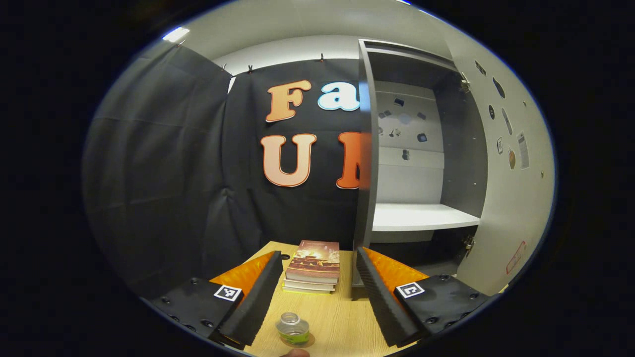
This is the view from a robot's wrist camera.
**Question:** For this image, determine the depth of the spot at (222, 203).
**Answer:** Around 80.2 cm

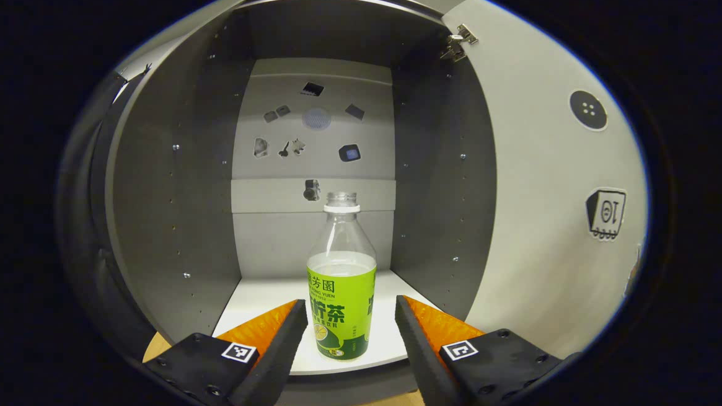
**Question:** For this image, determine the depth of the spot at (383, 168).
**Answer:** Around 43.8 cm

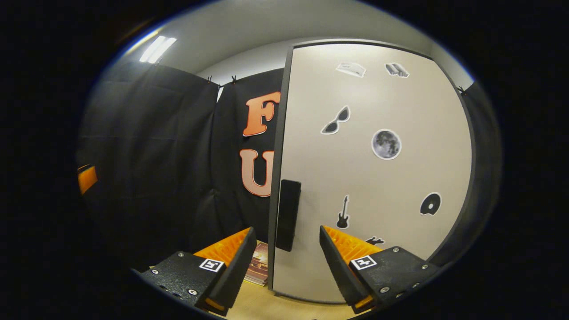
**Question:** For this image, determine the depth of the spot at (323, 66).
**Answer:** Around 20.9 cm

